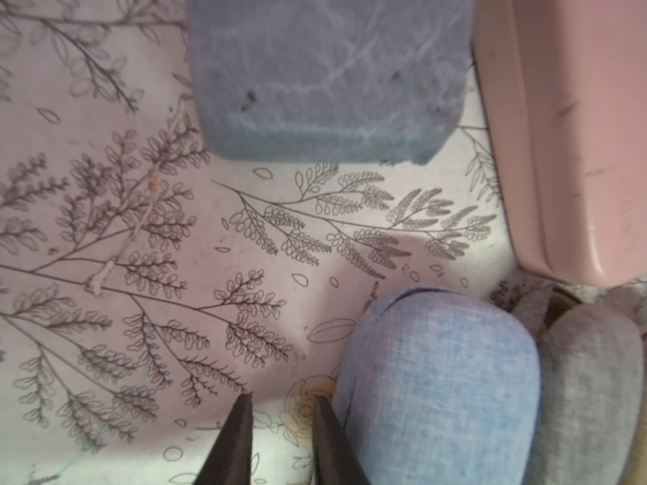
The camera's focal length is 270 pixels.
Does the pink case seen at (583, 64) lie left or right of the jaws?
Answer: right
Report the distance the pink case lies ahead of the fingertips along the gripper's heading. Measure in mm.
Answer: 27 mm
